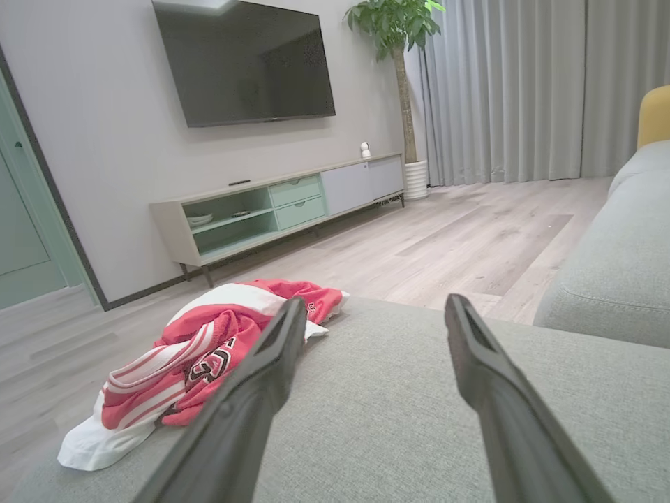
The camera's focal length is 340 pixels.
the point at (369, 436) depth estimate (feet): 0.9
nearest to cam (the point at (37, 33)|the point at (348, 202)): point at (37, 33)
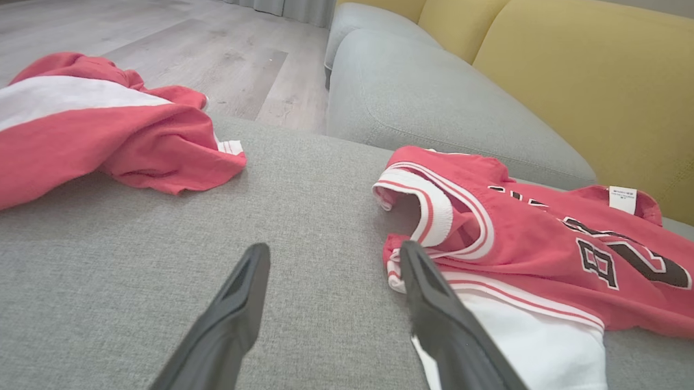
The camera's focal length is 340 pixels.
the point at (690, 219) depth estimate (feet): 2.2
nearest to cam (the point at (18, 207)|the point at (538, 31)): point at (18, 207)
